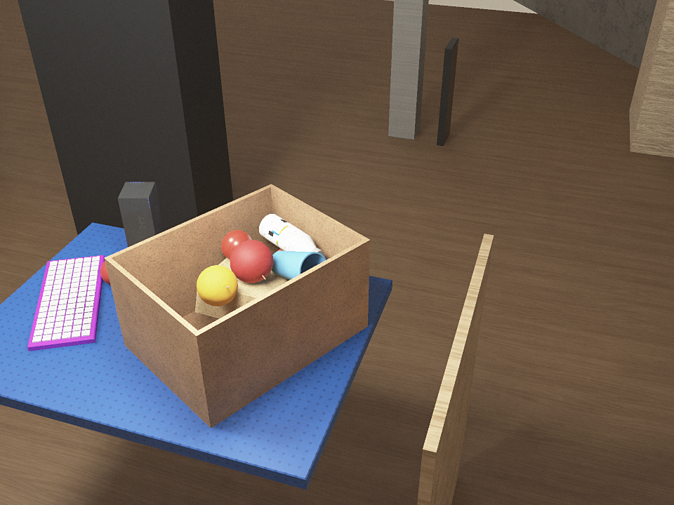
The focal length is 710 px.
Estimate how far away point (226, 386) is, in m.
1.254
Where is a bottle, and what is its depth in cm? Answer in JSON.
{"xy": [286, 235], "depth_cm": 146.3}
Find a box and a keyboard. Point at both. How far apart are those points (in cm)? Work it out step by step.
Box: at (140, 211), depth ≈ 156.1 cm
Keyboard: at (68, 304), depth ≈ 153.9 cm
Offset in the image plane ≈ 25.0 cm
Depth offset = 156.1 − 153.9 = 2.2 cm
Distance = √(offset in the image plane² + depth offset²) = √(25.0² + 2.2²) = 25.1 cm
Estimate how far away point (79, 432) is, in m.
2.068
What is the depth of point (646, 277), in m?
2.668
